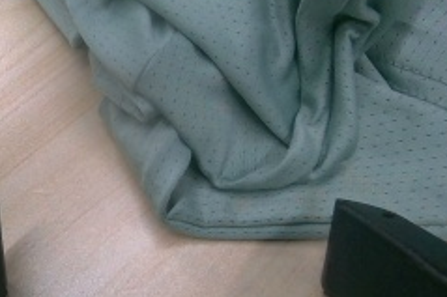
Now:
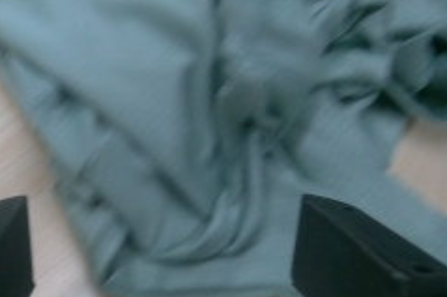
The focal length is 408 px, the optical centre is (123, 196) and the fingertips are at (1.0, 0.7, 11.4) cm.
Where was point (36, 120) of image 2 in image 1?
[77, 26]
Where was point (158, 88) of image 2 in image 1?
out of view
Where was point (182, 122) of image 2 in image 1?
[255, 23]
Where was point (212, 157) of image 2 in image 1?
[291, 66]
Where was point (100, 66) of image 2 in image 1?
out of view
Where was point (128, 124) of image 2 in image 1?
[189, 25]
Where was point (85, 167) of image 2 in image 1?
[140, 76]
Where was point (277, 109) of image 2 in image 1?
out of view
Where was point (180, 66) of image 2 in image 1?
out of view
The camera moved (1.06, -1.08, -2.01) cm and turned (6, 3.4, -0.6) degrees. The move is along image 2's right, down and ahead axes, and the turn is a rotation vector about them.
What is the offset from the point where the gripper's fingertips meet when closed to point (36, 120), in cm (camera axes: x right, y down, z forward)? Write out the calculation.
Match in image 1: (77, 26)
Lens distortion: small
Without the rotation = (77, 26) rotated by (-6, -3.4, 0.6) degrees = (56, 72)
Parallax in y = 72 - 120 = -48 px
Pixels from centre = 72 - 196 = -124 px
Depth = (focal length · move down - pixels from centre · move ahead) / parallax = (408 · (-1.08) - (-124) · (-2.01)) / (-48) = (-440.64 - 249.24) / (-48) = -689.88 / (-48) = 14.4 cm
Right of the camera = (x - centre x) · depth / focal length = (36 - 123) · 14.4 / 408 = -3.1 cm
Down from the camera = (y - centre y) · depth / focal length = (120 - 196) · 14.4 / 408 = -2.7 cm
Offset = (right, down, depth) - fingertips = (-3.1, -2.7, 14.4) - (1.0, 0.7, 11.4) = (-4.1, -3.4, 3.0) cm
Would the fingertips close on that exact spot? no
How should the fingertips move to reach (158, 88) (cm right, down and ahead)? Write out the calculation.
Match in image 1: out of view, so can't triangulate
Estimated depth ≈ 13.8 cm
Right of the camera = (x - centre x) · depth / focal length = (158 - 123) · 13.8 / 408 = 1.2 cm
Down from the camera = (y - centre y) · depth / focal length = (88 - 196) · 13.8 / 408 = -3.7 cm
Offset = (right, down, depth) - fingertips = (1.2, -3.7, 13.8) - (1.0, 0.7, 11.4) = (0.2, -4.4, 2.4) cm
Would the fingertips close on that exact spot? no
